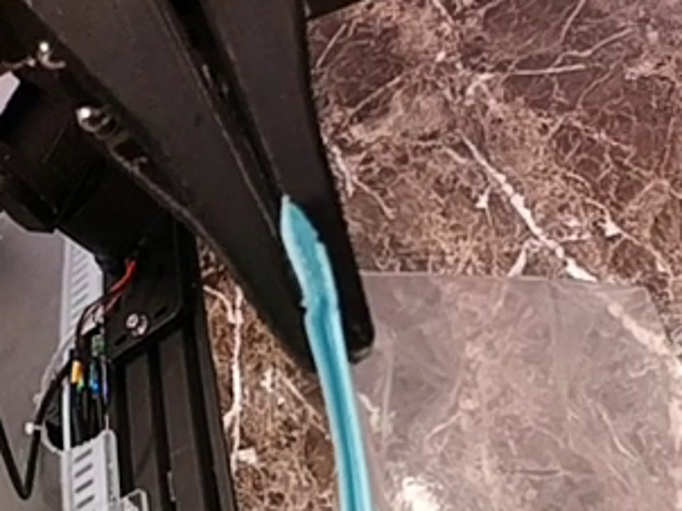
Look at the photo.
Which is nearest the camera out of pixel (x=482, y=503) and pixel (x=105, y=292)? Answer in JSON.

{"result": "pixel (x=482, y=503)"}

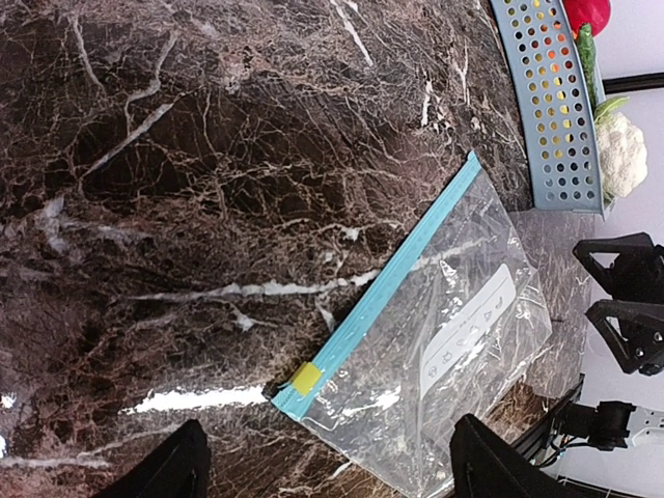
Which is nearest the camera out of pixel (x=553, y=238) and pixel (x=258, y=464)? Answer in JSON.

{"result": "pixel (x=258, y=464)"}

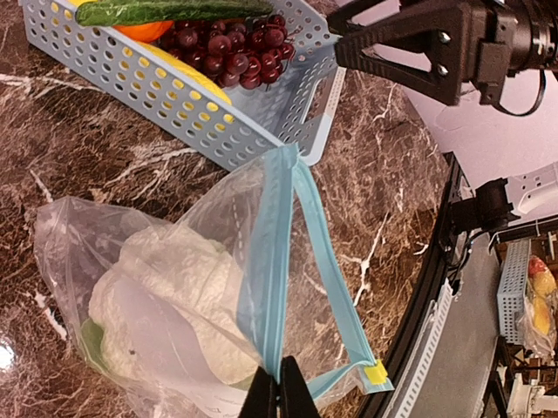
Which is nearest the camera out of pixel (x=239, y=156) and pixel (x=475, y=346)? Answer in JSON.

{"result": "pixel (x=239, y=156)"}

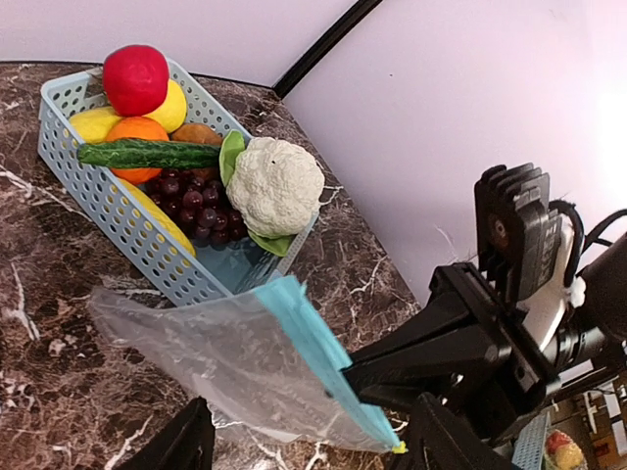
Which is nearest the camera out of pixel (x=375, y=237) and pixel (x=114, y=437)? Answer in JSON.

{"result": "pixel (x=114, y=437)"}

